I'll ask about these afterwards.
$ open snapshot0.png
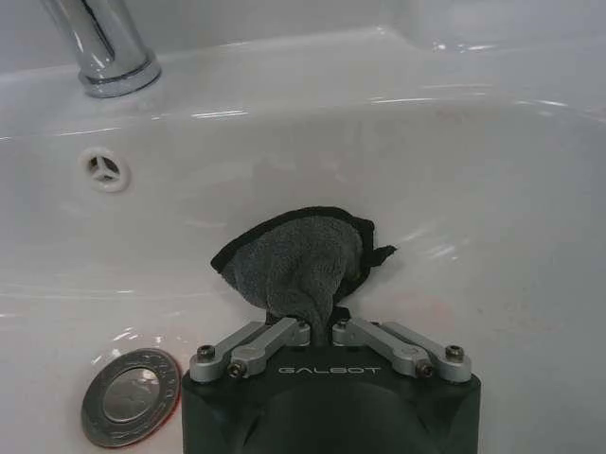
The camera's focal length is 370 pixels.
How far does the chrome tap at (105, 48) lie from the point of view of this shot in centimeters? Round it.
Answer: 22
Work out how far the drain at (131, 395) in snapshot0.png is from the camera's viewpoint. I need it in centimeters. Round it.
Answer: 22
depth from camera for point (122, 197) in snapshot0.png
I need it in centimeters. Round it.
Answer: 23
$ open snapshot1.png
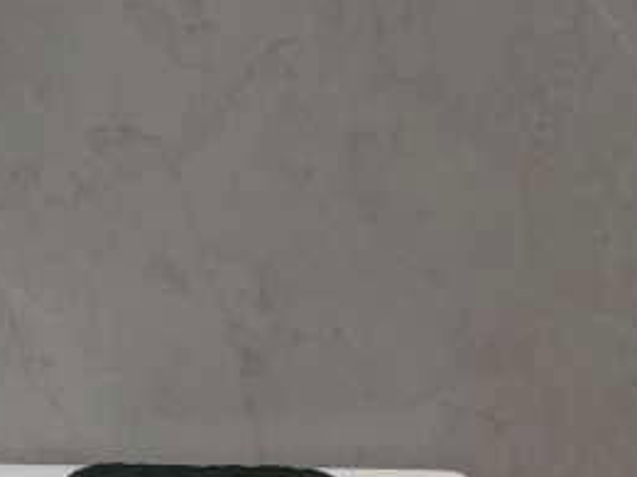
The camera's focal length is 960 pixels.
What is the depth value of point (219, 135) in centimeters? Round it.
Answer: 30
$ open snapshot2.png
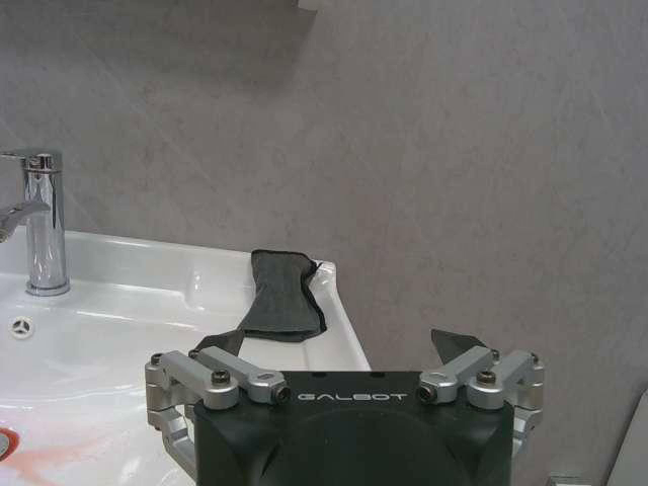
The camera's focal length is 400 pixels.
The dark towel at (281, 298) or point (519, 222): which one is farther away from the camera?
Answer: point (519, 222)
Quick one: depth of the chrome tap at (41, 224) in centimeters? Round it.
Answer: 49
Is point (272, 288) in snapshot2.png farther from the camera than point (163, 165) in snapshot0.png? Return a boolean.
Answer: True
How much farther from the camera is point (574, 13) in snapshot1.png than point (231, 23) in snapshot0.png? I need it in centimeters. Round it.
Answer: 6
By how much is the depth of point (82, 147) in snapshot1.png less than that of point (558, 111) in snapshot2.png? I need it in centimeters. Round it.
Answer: 32
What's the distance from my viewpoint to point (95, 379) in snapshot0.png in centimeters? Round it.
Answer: 23
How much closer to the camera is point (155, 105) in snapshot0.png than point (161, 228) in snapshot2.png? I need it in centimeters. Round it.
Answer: 37
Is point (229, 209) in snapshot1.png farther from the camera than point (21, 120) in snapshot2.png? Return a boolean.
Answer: False
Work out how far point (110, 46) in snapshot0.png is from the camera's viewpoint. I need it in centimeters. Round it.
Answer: 22
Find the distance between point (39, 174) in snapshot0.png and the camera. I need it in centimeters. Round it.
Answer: 23
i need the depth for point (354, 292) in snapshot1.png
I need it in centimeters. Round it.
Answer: 31
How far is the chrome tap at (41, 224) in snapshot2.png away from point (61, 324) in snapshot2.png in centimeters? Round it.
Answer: 13
